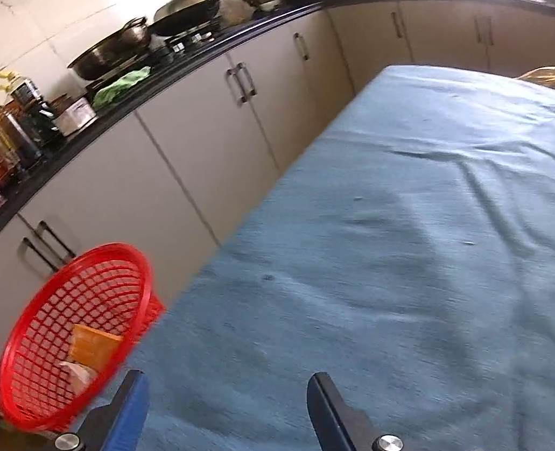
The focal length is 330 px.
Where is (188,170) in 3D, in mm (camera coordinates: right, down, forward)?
(-254, -168, 938)

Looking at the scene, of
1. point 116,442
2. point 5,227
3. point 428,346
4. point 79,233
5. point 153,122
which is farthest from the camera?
point 153,122

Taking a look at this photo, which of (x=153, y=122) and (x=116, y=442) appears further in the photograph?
(x=153, y=122)

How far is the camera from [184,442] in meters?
0.141

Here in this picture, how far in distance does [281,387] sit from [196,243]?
893 millimetres

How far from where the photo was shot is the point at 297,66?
1252 mm

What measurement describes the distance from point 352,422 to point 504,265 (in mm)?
152

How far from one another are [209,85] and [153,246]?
1.701 feet

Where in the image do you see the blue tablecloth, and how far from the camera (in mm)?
(421, 269), 185 mm

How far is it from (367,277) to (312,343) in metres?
0.053

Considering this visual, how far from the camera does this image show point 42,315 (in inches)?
11.71

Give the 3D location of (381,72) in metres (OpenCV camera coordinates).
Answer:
(0.165, -0.239, 0.454)

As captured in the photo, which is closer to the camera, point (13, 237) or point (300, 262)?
point (300, 262)

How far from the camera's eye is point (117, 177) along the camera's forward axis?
2.493 feet

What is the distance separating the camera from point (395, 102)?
36.3 centimetres

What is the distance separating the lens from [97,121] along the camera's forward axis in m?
0.691

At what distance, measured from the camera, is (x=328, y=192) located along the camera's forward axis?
265mm

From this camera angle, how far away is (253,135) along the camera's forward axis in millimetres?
1130
